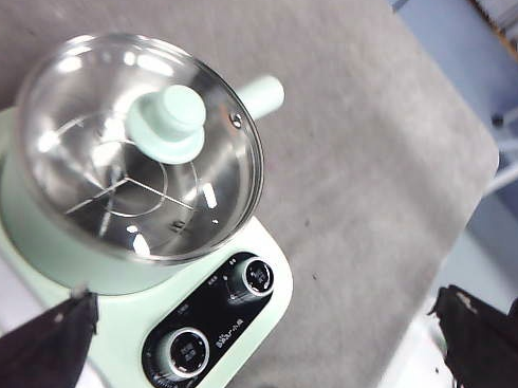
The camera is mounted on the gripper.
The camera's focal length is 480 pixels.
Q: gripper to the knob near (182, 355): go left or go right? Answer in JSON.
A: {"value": "left"}
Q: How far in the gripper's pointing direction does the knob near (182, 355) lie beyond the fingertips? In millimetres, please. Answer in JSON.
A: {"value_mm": 161}
